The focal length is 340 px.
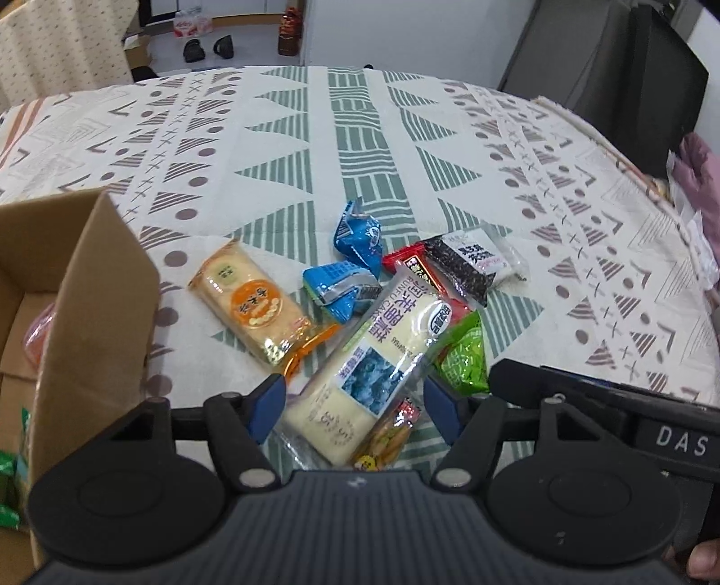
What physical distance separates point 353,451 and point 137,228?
0.234 m

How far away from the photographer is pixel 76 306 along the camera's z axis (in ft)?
0.327

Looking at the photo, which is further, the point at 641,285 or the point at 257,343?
the point at 641,285

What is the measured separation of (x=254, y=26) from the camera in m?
1.690

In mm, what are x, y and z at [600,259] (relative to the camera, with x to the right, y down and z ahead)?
(273, -44, 298)

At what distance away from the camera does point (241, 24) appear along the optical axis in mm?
1701

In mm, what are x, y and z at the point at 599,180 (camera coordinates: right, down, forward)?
(364, -177, 378)

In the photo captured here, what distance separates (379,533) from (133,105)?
54.0cm

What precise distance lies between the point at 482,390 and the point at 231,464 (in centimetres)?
14.9

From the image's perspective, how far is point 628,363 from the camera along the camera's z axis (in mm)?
232

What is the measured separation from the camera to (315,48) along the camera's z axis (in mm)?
1128

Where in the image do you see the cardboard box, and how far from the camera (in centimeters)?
(89, 289), 10.9 centimeters

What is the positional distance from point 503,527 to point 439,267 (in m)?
0.207

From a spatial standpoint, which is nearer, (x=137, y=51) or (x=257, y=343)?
(x=257, y=343)

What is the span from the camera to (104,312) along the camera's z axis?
121 mm

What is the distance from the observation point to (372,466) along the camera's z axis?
15.9 centimetres

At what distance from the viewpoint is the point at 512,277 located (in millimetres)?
262

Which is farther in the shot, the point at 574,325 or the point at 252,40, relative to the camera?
the point at 252,40

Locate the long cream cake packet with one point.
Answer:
(373, 356)
